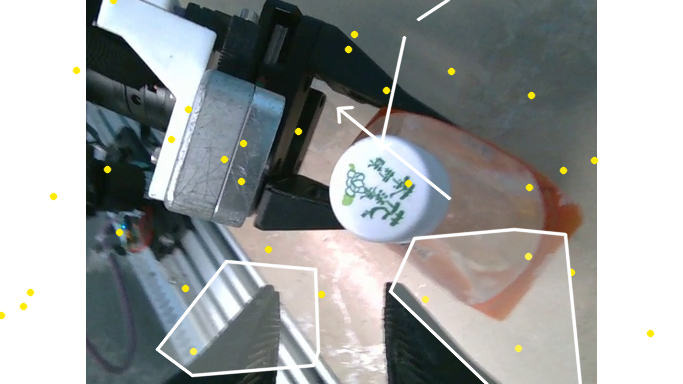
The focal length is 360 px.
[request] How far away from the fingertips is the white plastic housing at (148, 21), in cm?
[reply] 8.9 cm
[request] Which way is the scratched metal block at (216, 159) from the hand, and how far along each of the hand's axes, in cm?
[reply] 3.2 cm to the left, then 3.3 cm up, then 1.8 cm forward
